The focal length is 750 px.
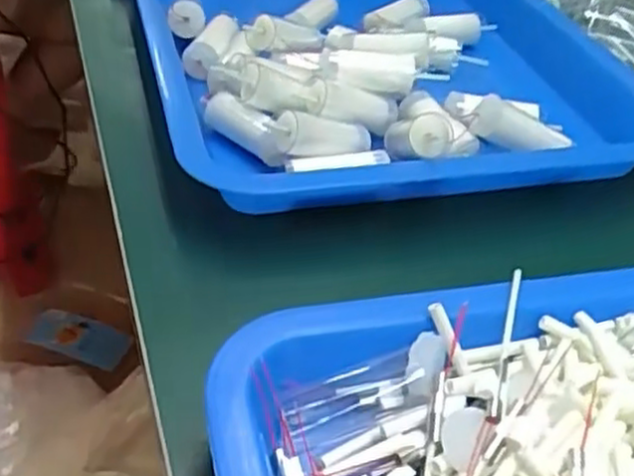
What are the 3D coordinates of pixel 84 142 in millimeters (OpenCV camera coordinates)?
(-426, -173, 1350)

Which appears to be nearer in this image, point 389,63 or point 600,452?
point 600,452

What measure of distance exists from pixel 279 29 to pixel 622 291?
234 mm

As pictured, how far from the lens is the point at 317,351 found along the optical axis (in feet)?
0.820

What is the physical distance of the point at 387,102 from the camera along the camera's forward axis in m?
0.389

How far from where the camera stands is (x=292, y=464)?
220 mm

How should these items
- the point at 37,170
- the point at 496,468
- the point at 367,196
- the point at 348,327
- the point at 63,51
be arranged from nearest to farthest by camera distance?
the point at 496,468
the point at 348,327
the point at 367,196
the point at 63,51
the point at 37,170

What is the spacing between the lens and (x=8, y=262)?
1.210 meters

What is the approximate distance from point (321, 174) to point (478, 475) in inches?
5.70

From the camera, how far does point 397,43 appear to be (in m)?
0.405

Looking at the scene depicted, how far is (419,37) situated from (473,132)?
69 millimetres

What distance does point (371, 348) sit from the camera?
252mm

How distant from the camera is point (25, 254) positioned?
1.221 m

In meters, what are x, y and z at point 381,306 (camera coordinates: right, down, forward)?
(0.023, 0.024, 0.262)

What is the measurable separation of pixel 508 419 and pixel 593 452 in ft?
0.092

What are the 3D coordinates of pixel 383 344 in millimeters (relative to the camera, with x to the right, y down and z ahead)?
(22, 36, 253)

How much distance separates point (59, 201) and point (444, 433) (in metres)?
1.298

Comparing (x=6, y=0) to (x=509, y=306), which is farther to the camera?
(x=6, y=0)

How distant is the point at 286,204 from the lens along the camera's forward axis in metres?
0.336

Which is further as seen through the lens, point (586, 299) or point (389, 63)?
point (389, 63)

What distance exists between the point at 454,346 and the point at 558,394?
0.037m

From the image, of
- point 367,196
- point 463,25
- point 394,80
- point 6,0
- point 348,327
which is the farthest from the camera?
point 6,0

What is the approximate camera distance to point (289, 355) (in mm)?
247
